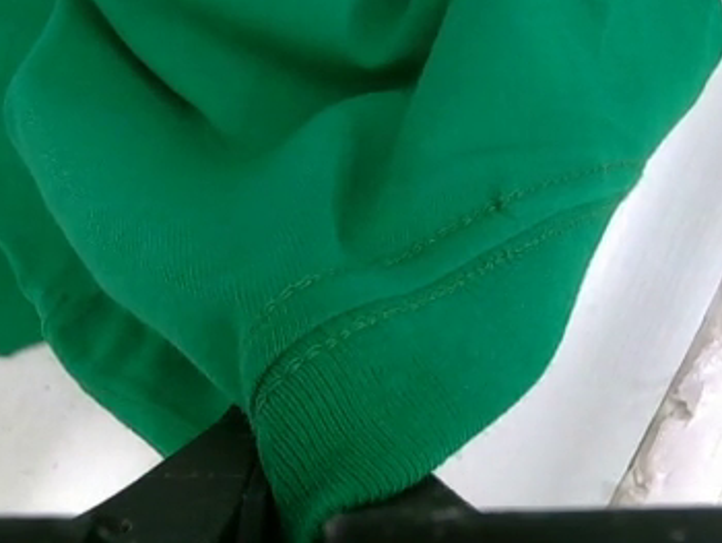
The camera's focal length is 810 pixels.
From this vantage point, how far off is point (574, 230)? It's about 0.148 m away.
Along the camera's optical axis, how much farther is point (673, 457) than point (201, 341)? Close to 0.194 m.
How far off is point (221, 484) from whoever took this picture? Roughly 0.086 m.
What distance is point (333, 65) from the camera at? 0.209 m from the camera.
